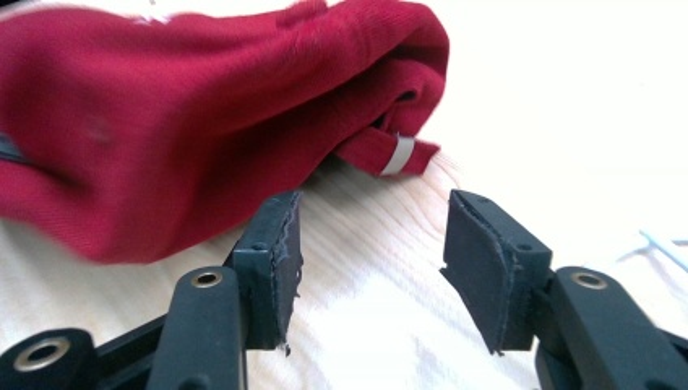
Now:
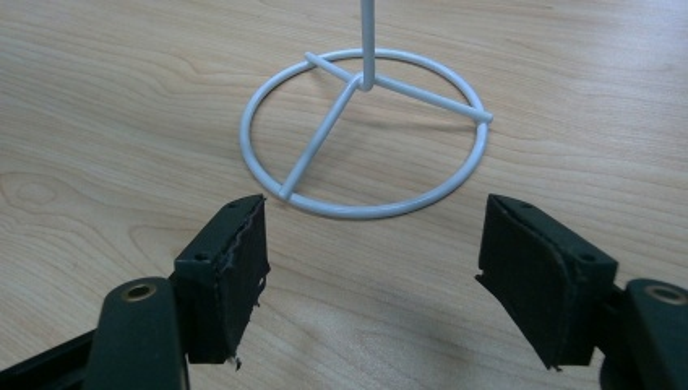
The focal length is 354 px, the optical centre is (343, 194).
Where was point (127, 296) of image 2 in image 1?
on the gripper
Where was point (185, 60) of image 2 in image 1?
[446, 172]
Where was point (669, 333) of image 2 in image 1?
on the gripper
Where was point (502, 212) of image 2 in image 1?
on the gripper
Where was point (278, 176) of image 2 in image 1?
out of view
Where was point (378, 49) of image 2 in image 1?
out of view
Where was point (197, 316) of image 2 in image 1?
on the gripper
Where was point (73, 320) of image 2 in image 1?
out of view
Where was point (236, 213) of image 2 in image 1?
on the gripper
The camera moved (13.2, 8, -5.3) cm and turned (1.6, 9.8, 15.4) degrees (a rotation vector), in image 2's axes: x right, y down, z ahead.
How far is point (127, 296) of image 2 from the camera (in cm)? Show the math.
In image 1: it moves with the camera, so can't triangulate
Depth by eye ~ 6.2 cm
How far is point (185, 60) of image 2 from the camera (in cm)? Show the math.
In image 1: (446, 172)
Lens distortion: small
With the camera's turn undone = (446, 172) rotated by (-1.6, -9.8, -15.4) degrees = (376, 165)
Shift in x = 376 - 185 = 191 px
Pixels from centre = 376 - 343 = 33 px
Depth = (focal length * move right - pixels from centre * move ahead) / shift = (354 * 13.2 - 33 * (-5.3)) / 191 = (4672.8 - (-174.9)) / 191 = 4847.7 / 191 = 25.4 cm
